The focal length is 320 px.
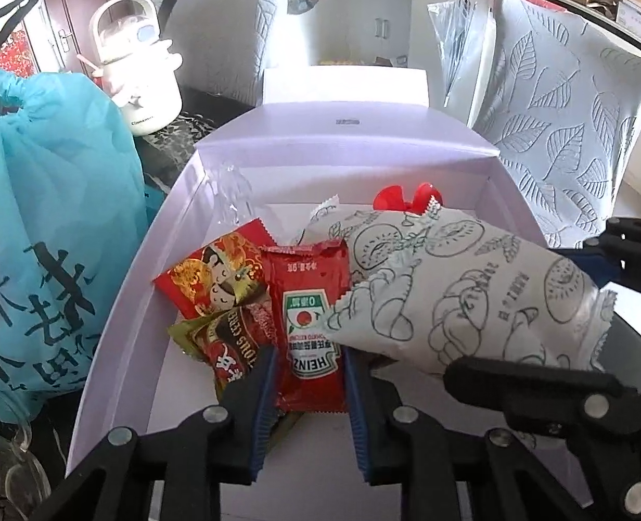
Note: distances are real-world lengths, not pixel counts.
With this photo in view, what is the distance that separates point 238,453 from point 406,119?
28.5 centimetres

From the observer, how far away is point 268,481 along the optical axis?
0.413 feet

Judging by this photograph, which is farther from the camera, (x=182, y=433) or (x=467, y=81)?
(x=467, y=81)

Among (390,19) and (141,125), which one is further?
(390,19)

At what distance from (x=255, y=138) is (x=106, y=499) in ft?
0.705

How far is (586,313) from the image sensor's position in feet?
0.267

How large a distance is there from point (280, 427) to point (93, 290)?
0.363 ft

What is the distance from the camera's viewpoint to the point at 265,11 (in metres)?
0.315

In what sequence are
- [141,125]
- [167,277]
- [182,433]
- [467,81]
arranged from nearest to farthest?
[182,433]
[167,277]
[141,125]
[467,81]

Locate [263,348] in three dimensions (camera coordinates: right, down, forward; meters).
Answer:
(-0.021, 0.033, 0.115)

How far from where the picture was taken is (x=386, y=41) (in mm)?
1661

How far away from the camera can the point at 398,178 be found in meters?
0.222

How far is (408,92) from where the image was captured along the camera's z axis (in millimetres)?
375

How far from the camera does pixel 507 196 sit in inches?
7.27

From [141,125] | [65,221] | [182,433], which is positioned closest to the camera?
[182,433]

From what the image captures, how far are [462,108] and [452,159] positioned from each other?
1.451 metres

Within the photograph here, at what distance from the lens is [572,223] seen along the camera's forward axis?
569 millimetres

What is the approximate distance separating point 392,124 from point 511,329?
0.203 m

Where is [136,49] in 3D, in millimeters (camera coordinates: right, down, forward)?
(-211, -247, 264)

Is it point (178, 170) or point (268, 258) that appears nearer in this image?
point (268, 258)

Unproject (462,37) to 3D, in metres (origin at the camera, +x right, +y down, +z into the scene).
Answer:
(0.622, -0.971, 1.043)

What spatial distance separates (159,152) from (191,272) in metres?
0.231

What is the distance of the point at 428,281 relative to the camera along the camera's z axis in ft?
0.340
